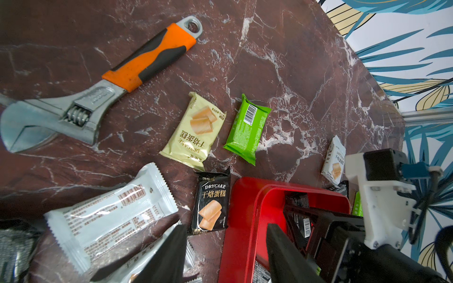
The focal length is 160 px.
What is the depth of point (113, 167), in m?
0.157
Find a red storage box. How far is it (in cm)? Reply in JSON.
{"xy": [257, 202], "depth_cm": 17.1}
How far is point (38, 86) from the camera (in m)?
0.133
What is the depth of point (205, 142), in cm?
18.6
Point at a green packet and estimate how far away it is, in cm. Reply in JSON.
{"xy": [243, 140], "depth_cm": 21.0}
